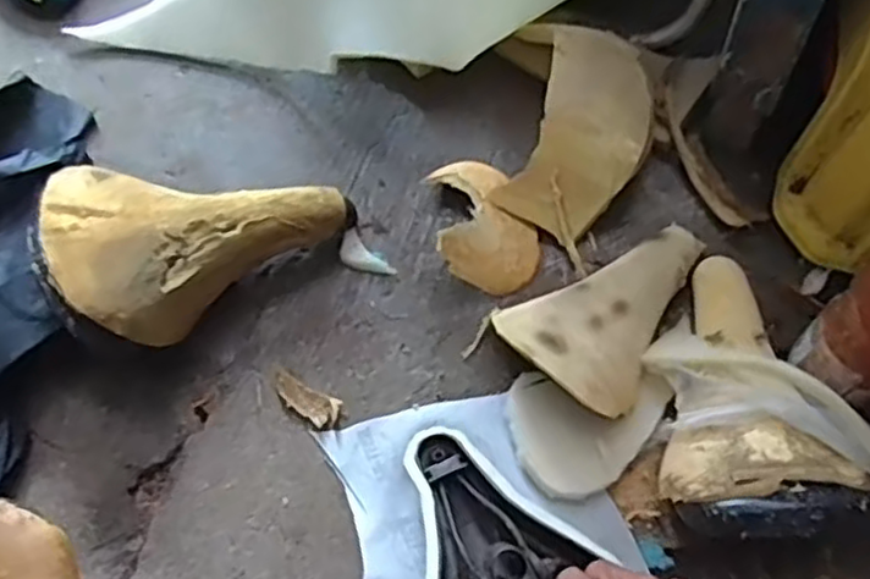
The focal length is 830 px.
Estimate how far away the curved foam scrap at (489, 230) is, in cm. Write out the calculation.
Opposite edges: (446, 165), (516, 292)
Physical size: about 12.1 cm
Apparent size = sqrt((516 - 446)^2 + (292 - 165)^2) = 145 px
Depth = focal length * physical size / apparent size = 830 * 12.1 / 145 = 69.3 cm
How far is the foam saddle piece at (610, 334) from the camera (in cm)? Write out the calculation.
Opposite edges: (503, 340), (702, 244)
Physical size: about 16.9 cm
Apparent size = sqrt((702 - 503)^2 + (340 - 244)^2) = 221 px
Depth = focal length * physical size / apparent size = 830 * 16.9 / 221 = 63.5 cm
